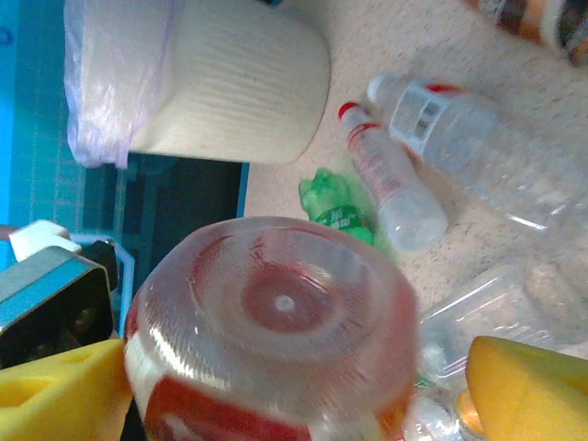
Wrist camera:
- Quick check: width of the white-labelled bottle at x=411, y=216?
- approx. 0.047 m
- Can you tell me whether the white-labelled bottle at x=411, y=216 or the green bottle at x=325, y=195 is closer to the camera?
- the white-labelled bottle
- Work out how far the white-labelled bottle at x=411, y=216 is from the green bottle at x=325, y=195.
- approx. 0.138 m
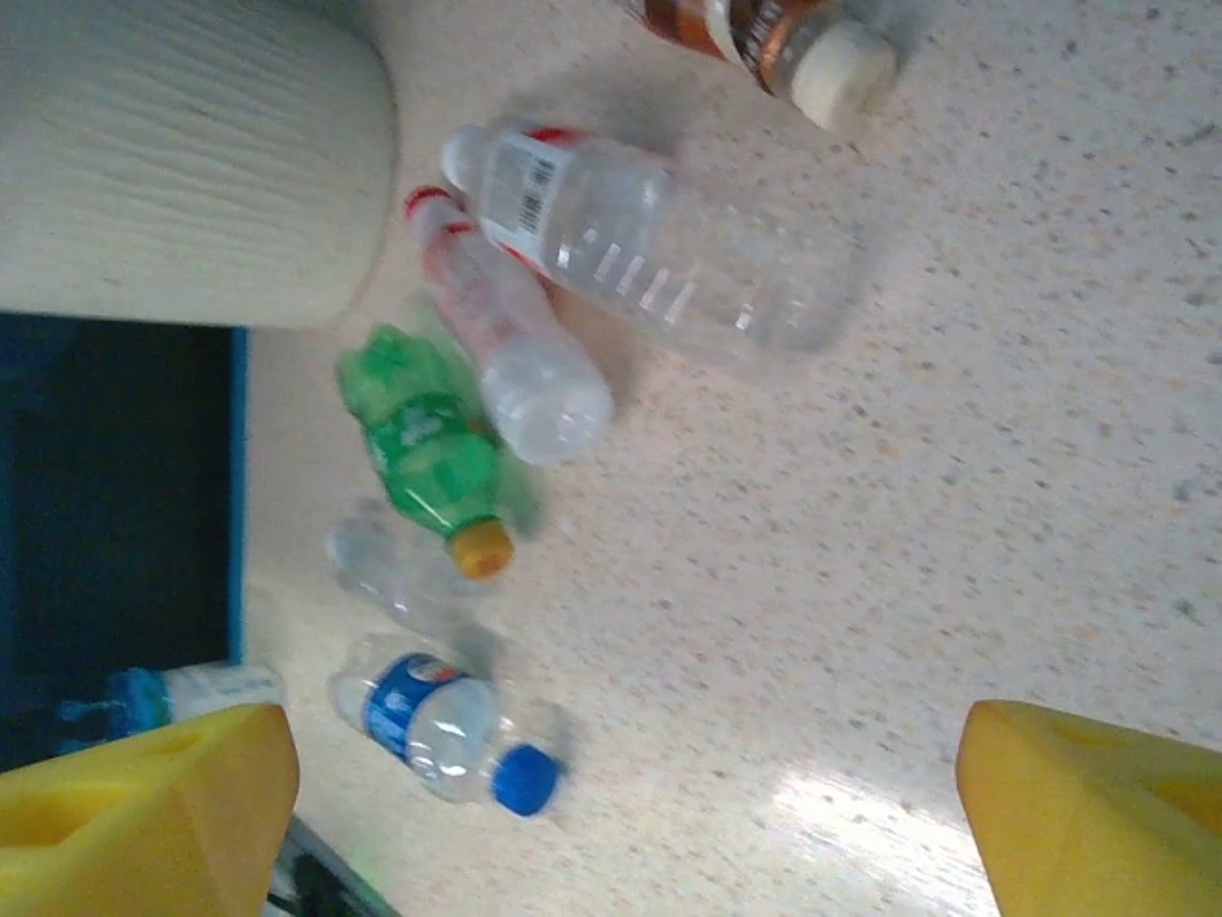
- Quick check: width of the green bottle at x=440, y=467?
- approx. 0.056 m
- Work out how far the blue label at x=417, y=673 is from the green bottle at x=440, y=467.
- approx. 0.118 m
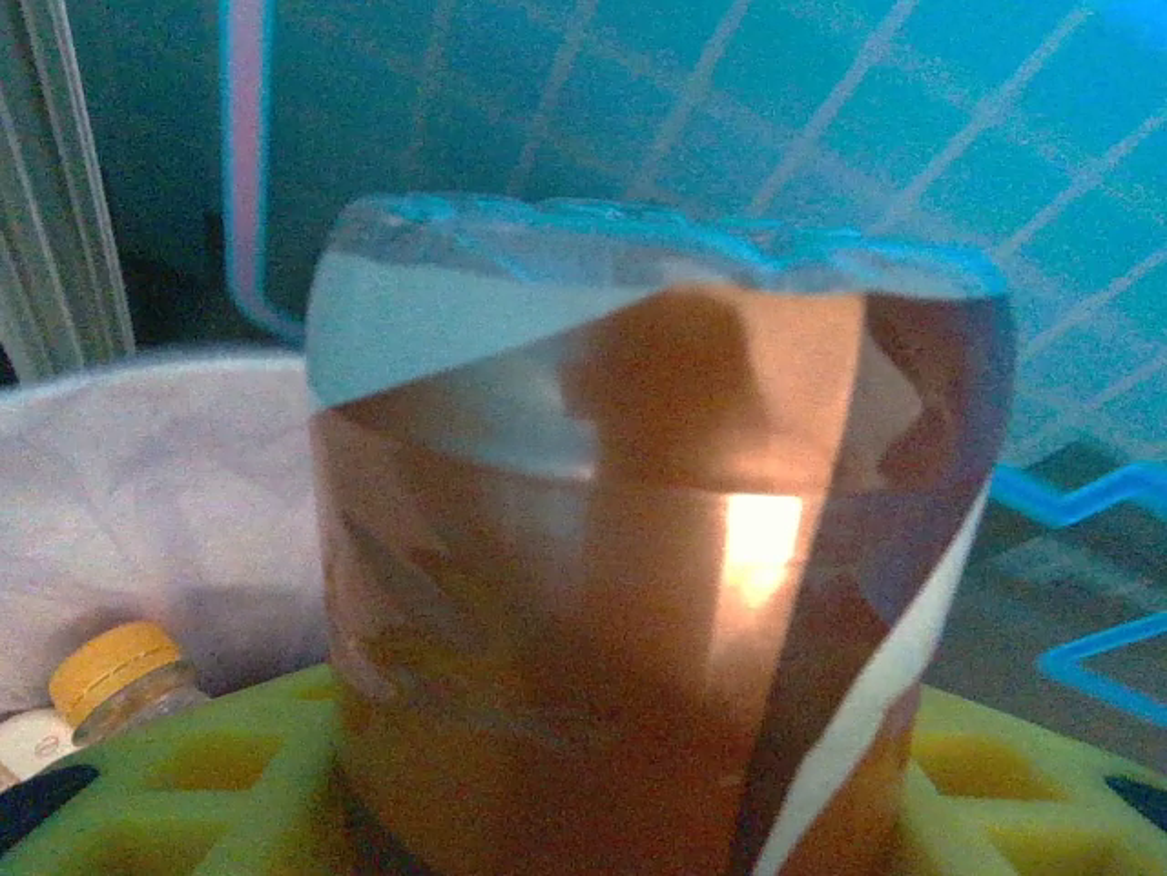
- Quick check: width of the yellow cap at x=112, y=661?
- approx. 0.016 m
